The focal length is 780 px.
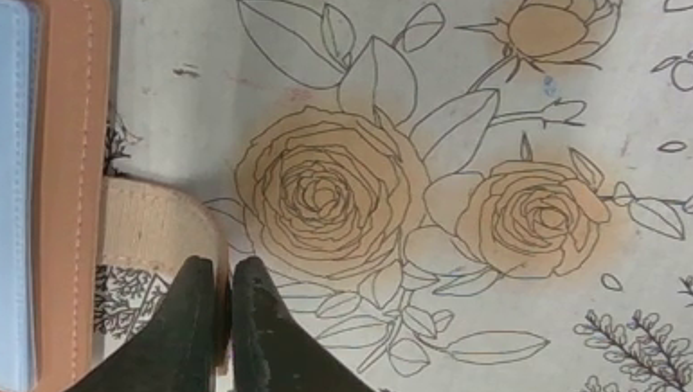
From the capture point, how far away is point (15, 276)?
167mm

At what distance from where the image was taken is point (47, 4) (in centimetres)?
14.7

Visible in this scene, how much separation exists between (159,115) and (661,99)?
0.318ft

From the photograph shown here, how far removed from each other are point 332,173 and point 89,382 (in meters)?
0.086

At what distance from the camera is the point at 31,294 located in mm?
170

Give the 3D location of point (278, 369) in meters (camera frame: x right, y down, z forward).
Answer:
(-0.008, 0.020, 0.090)

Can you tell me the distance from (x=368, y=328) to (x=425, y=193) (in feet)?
0.115

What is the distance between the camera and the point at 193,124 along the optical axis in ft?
0.532

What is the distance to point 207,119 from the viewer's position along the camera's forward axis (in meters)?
0.161

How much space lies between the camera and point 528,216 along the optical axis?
162mm

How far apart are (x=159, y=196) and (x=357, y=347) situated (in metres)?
0.056

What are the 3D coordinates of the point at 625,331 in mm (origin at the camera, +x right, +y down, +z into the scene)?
(56, 28, 170)

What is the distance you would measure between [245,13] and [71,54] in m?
0.036

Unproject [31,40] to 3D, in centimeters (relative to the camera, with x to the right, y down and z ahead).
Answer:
(-6.2, -3.1, 14.6)

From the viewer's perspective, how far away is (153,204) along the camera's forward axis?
16.9cm

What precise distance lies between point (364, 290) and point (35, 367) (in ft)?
0.265

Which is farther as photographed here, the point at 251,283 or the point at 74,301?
the point at 74,301

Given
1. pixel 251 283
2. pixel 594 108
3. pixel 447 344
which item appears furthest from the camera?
pixel 447 344

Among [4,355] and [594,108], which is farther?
[4,355]

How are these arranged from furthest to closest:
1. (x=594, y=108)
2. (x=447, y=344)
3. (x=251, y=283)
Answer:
(x=447, y=344)
(x=594, y=108)
(x=251, y=283)

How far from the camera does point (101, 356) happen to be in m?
0.183

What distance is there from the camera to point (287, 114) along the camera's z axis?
0.159 metres

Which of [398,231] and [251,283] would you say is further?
[398,231]
